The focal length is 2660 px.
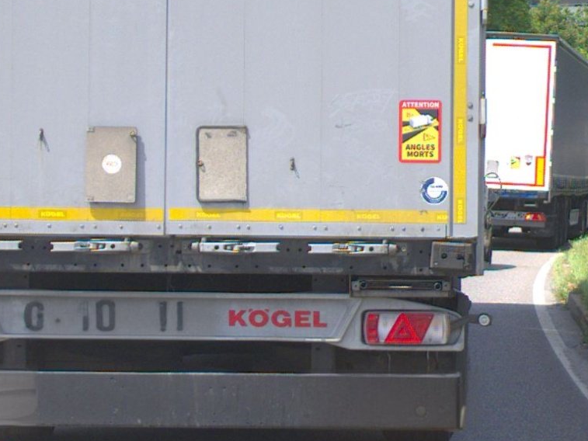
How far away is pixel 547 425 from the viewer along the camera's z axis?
14.9 m

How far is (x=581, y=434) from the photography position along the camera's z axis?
14.4 m

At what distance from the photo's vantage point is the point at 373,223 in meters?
10.5

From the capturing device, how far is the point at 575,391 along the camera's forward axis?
55.8ft

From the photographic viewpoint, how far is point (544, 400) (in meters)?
16.4

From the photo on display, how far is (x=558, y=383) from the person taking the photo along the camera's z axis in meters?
17.6

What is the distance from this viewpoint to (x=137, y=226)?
10.6 metres

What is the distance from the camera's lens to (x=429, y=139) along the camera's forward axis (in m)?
10.5

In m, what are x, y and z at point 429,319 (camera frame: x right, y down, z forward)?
(0.54, 0.39, 10.67)

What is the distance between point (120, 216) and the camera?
10.6m

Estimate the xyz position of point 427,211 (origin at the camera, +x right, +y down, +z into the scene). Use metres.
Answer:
(0.53, -0.03, 10.52)
